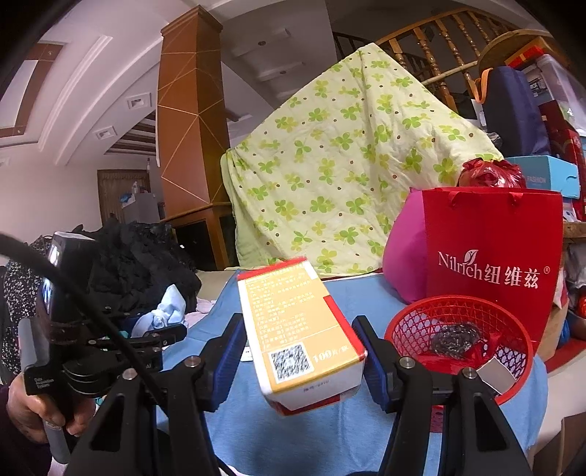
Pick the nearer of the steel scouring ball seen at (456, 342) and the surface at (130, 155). the steel scouring ball seen at (456, 342)
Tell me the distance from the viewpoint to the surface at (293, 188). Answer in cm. 123.3 cm
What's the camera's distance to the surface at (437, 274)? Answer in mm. 459 mm
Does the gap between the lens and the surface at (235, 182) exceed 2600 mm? no
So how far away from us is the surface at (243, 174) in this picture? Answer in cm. 128.2 cm
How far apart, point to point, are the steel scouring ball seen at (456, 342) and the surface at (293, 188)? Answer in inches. 43.9 in
